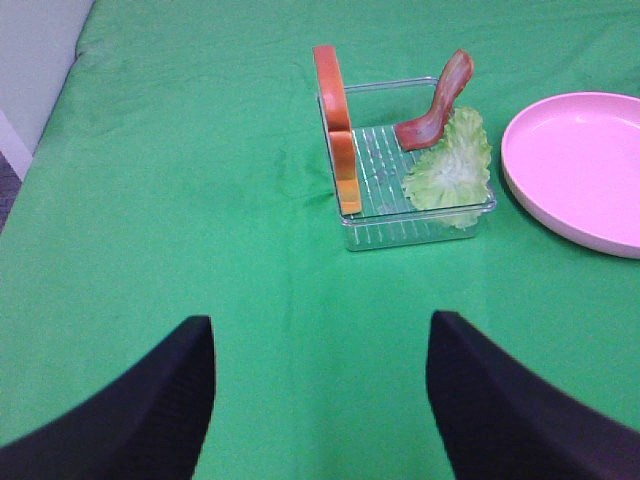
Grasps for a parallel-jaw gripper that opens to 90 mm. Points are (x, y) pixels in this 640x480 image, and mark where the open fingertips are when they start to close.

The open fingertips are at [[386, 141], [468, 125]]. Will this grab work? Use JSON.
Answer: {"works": false, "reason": "off_balance"}

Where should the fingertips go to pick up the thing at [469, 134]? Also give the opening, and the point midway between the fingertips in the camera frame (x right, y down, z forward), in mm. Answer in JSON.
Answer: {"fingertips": [[411, 181], [508, 168]], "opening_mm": 87, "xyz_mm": [125, -38, 435]}

